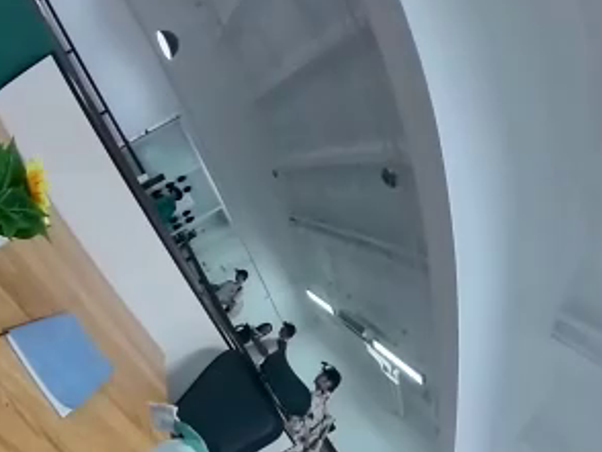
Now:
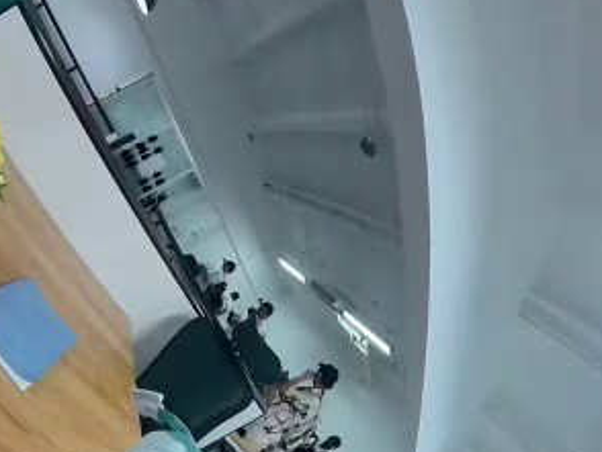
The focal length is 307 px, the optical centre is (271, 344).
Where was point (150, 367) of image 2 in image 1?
[182, 397]
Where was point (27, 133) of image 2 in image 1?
[66, 176]
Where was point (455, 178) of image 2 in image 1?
[477, 203]
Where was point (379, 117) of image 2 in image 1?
[398, 147]
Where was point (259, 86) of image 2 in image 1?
[280, 125]
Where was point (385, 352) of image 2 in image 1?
[417, 381]
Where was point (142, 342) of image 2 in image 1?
[174, 374]
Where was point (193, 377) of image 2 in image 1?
[224, 408]
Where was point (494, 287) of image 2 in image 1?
[524, 310]
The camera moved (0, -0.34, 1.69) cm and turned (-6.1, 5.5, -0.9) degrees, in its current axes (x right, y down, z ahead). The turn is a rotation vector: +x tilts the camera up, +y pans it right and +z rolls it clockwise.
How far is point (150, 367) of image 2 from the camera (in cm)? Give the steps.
Match in image 1: (182, 397)
Lens distortion: small
With the camera's turn undone = (182, 397) rotated by (6.1, -5.5, 0.9) degrees = (150, 363)
Parallax in y = 363 - 367 = -4 px, too small to triangulate
Depth by eye ~ 97.0 cm
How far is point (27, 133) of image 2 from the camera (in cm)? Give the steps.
Match in image 1: (66, 176)
Lens distortion: too large to triangulate
Depth by eye ~ 56.3 cm
